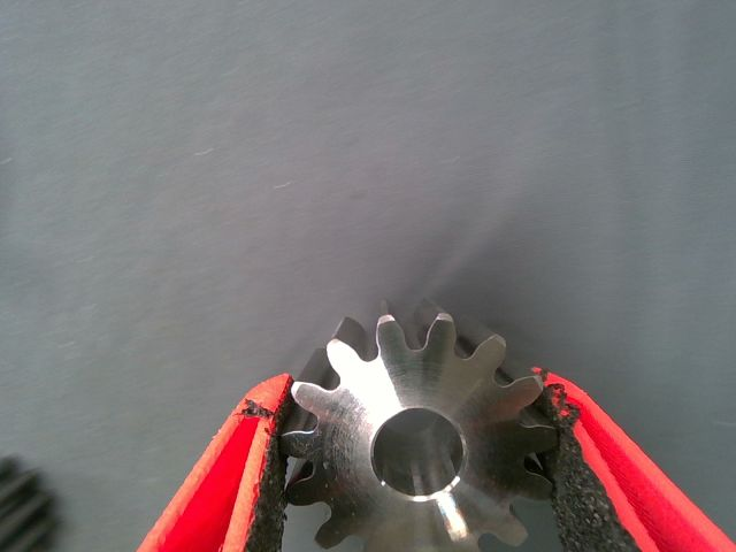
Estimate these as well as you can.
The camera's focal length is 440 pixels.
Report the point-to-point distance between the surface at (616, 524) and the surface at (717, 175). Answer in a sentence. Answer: Between the surface at (616, 524) and the surface at (717, 175), the distance is 12.9 cm.
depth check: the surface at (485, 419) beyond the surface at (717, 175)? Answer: no
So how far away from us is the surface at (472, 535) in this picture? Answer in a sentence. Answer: The camera is separated from the surface at (472, 535) by 7.6 cm.
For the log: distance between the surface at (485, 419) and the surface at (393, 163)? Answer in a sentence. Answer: The Euclidean distance from the surface at (485, 419) to the surface at (393, 163) measures 8.5 cm.
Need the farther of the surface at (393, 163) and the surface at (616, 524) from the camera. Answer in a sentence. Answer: For the surface at (393, 163) versus the surface at (616, 524), the deeper object is the surface at (393, 163).
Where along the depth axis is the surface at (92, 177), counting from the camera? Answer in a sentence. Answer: The distance between the camera and the surface at (92, 177) comes out to 13.1 cm.
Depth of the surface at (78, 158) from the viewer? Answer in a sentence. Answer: The distance between the camera and the surface at (78, 158) comes out to 13.1 cm.
